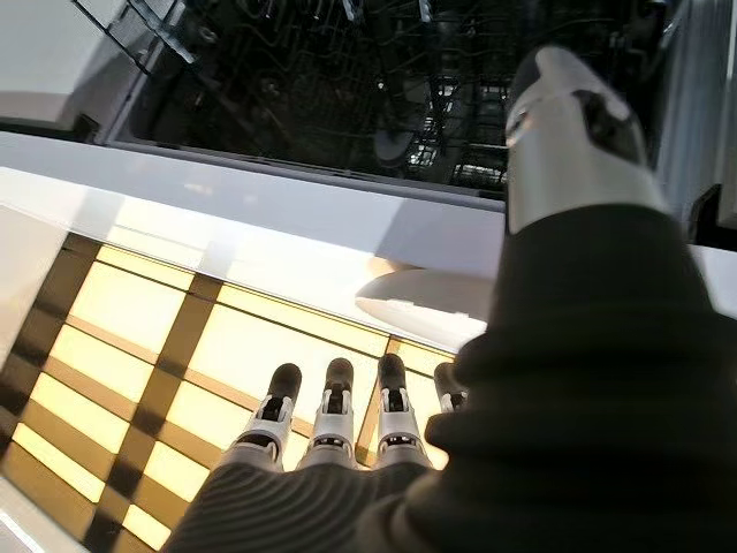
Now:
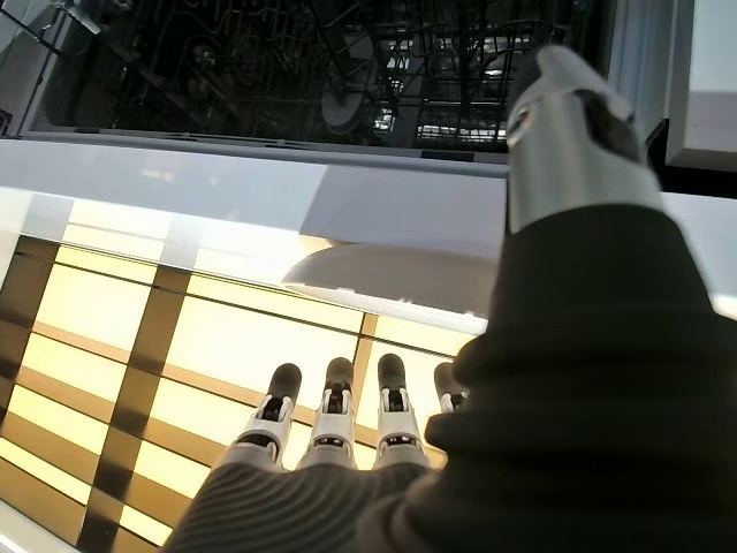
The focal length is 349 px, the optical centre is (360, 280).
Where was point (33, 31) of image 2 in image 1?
[130, 53]
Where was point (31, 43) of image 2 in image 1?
[126, 63]
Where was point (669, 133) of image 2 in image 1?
[721, 198]
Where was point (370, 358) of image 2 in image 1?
hidden
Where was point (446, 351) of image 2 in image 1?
hidden
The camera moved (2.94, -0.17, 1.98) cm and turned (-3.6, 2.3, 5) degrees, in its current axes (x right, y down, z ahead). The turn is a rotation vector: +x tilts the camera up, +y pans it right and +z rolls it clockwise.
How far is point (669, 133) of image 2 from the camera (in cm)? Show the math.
Match in image 1: (721, 198)
Lens distortion: small
With the camera's turn undone = (721, 198) rotated by (3.6, -2.3, -5) degrees = (691, 148)
Shift in x = 691 - 669 = 22 px
Pixels from centre = 691 - 360 = 331 px
Depth = (focal length · move right - pixels from centre · move ahead) / shift = (349 · 2.94 - 331 · 1.98) / 22 = (1026.06 - 655.38) / 22 = 370.68 / 22 = 16.8 cm
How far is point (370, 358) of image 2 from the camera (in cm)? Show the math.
Match in image 1: hidden, so can't triangulate
Estimated depth ≈ 75.8 cm
